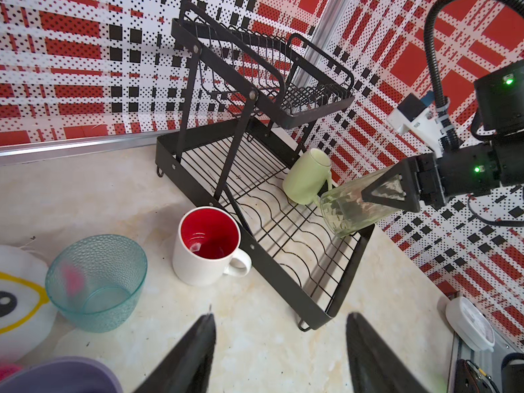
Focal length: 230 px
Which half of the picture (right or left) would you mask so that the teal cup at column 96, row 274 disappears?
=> left
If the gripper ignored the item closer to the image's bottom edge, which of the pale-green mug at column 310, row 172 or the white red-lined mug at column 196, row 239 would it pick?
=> the pale-green mug
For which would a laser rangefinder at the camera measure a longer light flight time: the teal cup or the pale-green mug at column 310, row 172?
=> the pale-green mug
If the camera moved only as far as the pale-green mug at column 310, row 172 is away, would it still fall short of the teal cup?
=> no
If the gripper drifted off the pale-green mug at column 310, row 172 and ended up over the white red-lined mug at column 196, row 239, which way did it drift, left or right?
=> left
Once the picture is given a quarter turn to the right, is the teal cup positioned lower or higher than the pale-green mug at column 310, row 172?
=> higher
